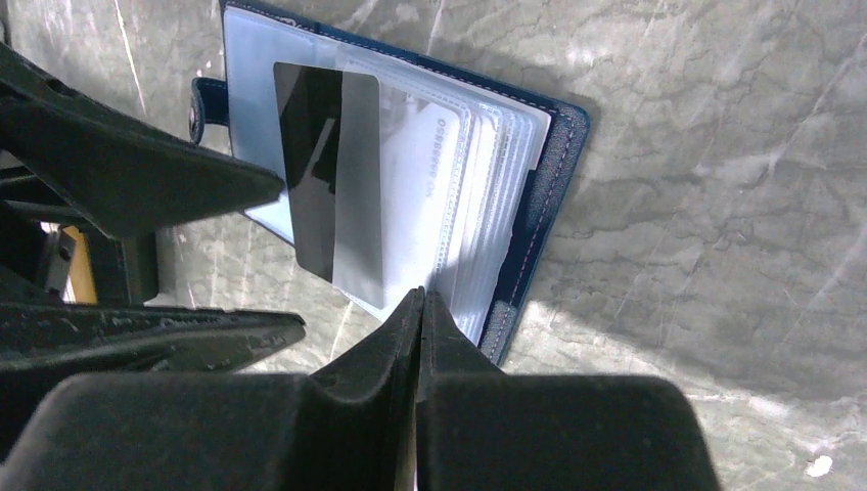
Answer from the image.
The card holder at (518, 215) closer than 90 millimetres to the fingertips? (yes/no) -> Yes
